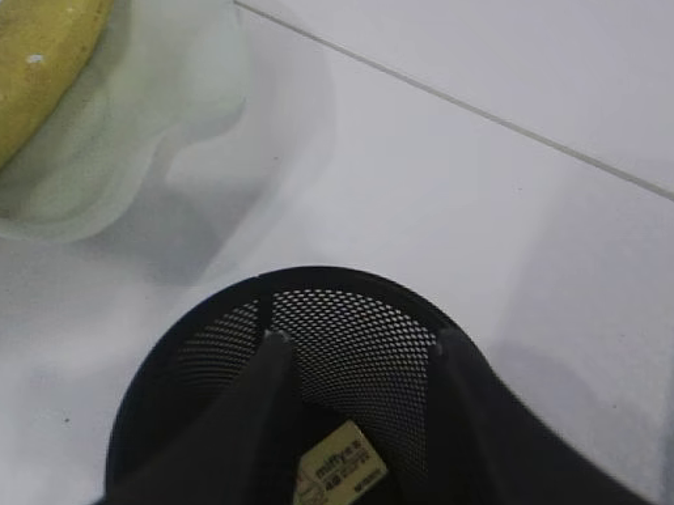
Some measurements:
Determine how far the end effector tips are from the holder at pixel [339, 278]. Approximately 36 mm
Would you need to slide right to line up with the banana at pixel [25, 71]? Yes or no? No
How far are you from the pale labelled eraser at pixel [335, 476]? Measure from the fingertips. Approximately 107 mm
The banana at pixel [25, 71] — how far ahead of the fingertips along the approach axis? Approximately 167 mm
How far above or below the gripper's pointing line does the banana at pixel [25, 71] sit in the in-hand camera? Up by 18 mm
